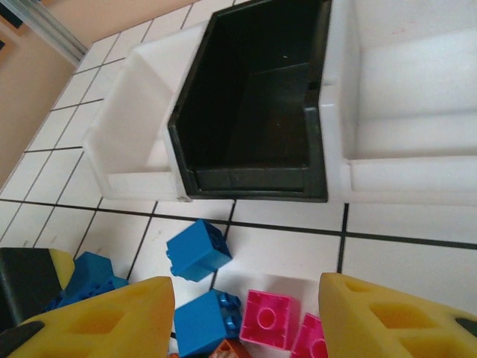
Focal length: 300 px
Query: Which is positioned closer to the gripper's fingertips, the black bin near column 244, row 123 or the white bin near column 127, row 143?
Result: The black bin.
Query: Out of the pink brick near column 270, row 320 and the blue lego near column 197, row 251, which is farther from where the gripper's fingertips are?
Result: The blue lego.
